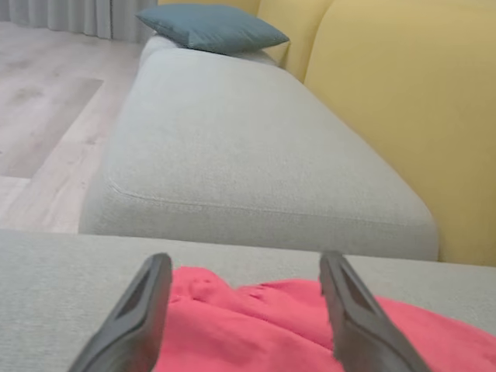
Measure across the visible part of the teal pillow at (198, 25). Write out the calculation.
Physical size: about 64.7 cm
Edges: (137, 17), (288, 38)
Apparent size = sqrt((288 - 137)^2 + (38 - 17)^2) = 152 px
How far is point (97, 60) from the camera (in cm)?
246.3
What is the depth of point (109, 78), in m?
2.172
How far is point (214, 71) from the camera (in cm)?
106.9
